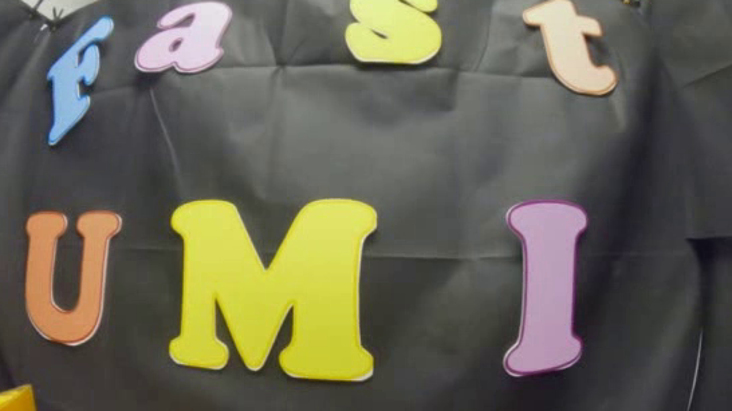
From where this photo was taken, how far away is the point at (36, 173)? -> Approx. 0.890 meters
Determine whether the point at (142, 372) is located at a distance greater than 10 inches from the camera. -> Yes
